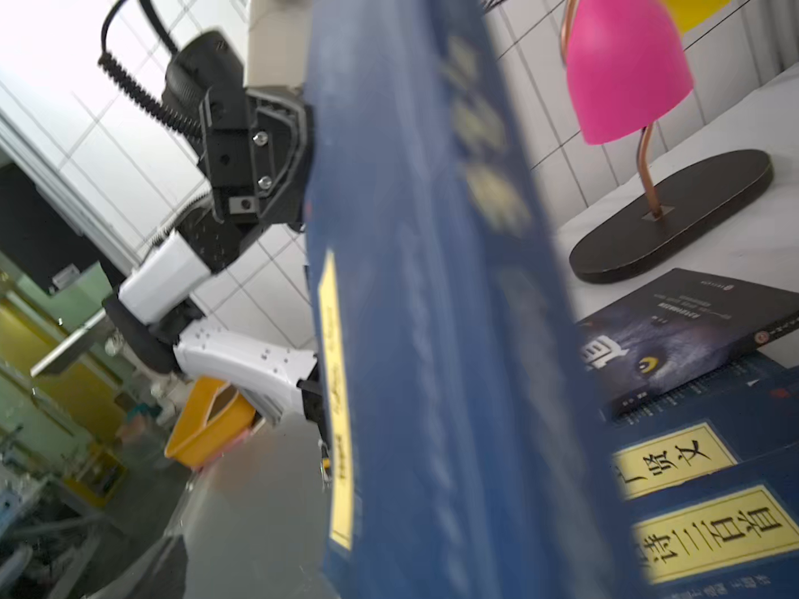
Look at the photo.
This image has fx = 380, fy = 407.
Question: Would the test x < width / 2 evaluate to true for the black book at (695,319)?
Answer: No

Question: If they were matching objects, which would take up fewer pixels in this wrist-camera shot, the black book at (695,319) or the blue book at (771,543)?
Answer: The black book

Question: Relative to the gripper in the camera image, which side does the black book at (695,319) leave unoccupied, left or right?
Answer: Left

